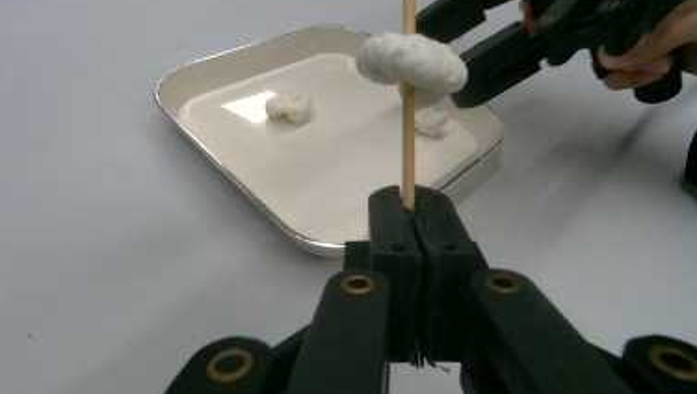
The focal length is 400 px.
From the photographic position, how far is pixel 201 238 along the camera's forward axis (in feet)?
0.563

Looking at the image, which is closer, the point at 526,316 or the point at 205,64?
the point at 526,316

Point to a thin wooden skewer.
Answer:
[409, 114]

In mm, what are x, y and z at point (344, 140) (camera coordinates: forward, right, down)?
(225, -2, -31)

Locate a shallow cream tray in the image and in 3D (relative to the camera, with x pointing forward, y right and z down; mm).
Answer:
[210, 65], at (232, -78, -75)

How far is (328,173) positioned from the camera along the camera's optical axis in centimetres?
20.5

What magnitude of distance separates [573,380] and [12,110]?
263mm

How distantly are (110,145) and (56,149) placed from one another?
2.3 cm

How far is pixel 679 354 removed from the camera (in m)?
0.054

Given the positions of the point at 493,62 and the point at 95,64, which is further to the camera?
the point at 95,64

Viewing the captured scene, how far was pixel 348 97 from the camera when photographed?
25.3 centimetres

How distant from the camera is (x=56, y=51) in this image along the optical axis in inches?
9.80

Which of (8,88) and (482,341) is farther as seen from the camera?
(8,88)

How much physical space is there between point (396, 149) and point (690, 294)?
0.522ft

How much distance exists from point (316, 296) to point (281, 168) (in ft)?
0.236

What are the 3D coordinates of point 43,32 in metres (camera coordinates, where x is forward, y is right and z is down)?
(0.260, -0.192, -0.104)

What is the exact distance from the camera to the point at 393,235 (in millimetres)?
86

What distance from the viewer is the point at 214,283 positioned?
159 millimetres

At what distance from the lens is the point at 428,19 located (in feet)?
0.751
